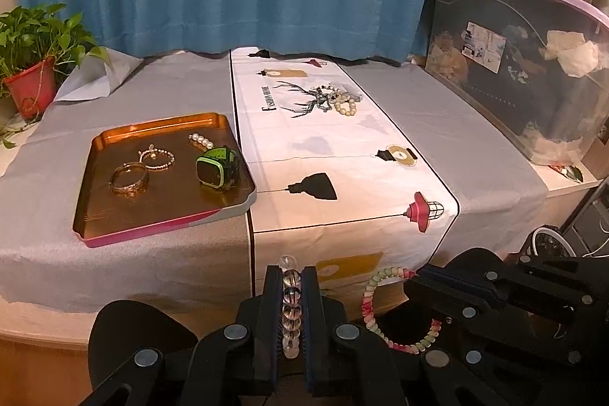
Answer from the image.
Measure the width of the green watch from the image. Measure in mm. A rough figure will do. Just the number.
58
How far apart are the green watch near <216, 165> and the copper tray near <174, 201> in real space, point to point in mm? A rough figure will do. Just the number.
76
